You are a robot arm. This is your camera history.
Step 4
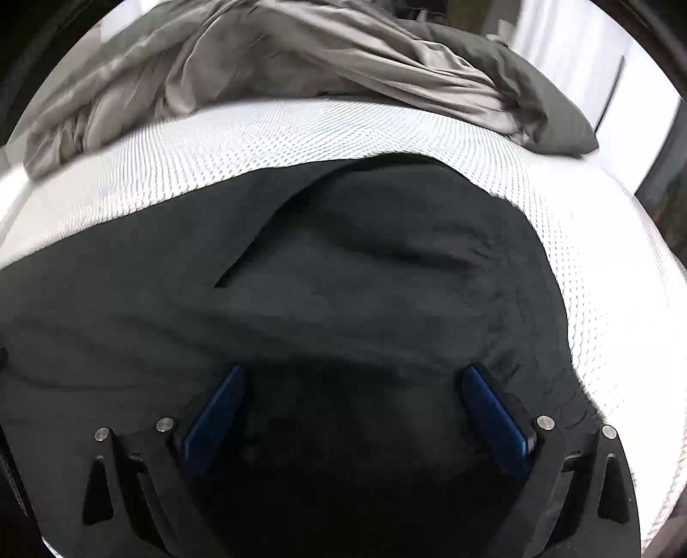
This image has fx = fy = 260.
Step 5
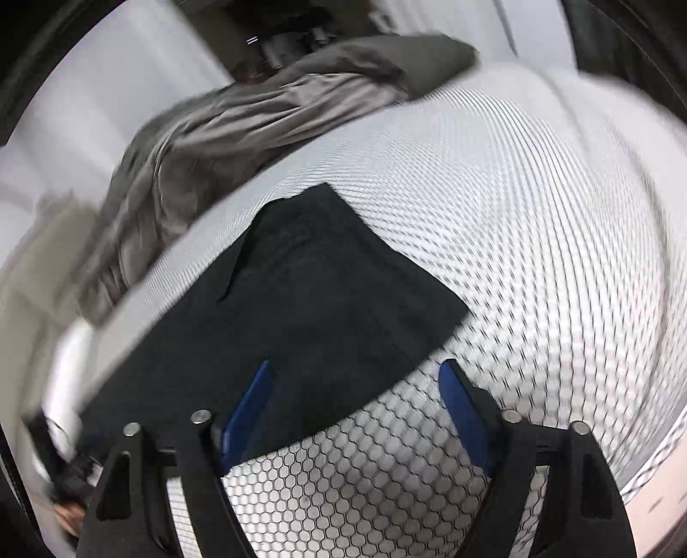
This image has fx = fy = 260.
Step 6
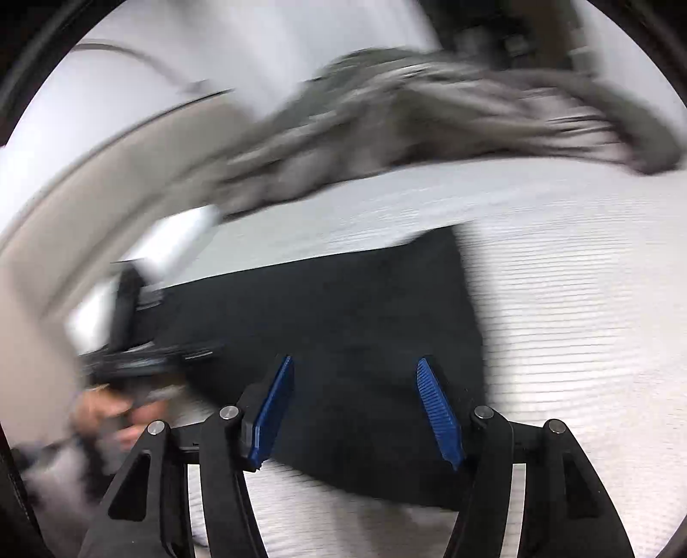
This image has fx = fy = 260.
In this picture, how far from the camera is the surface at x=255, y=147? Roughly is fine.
In camera coordinates, the surface at x=255, y=147 has a depth of 23 inches.

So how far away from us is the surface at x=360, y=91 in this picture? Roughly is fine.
The surface at x=360, y=91 sits 18 inches from the camera.

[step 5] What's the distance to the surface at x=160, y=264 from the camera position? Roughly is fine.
The depth of the surface at x=160, y=264 is 24 inches.

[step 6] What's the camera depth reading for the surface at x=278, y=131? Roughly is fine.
The depth of the surface at x=278, y=131 is 22 inches.

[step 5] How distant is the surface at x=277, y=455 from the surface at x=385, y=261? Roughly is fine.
Measured in 3D, the distance from the surface at x=385, y=261 to the surface at x=277, y=455 is 7 inches.

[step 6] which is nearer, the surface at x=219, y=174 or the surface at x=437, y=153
Depth-wise, of the surface at x=219, y=174 and the surface at x=437, y=153, the nearer is the surface at x=437, y=153.

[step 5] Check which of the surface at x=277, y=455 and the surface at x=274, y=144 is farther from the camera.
Of the two, the surface at x=277, y=455 and the surface at x=274, y=144, the farther is the surface at x=274, y=144.

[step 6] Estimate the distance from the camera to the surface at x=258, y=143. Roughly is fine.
Seen from the camera, the surface at x=258, y=143 lies at a depth of 23 inches.

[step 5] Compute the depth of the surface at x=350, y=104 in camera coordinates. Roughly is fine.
The estimated depth of the surface at x=350, y=104 from the camera is 21 inches.

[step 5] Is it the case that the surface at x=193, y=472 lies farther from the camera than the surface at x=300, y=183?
No

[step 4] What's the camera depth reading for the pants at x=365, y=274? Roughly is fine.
The pants at x=365, y=274 have a depth from the camera of 6 inches.

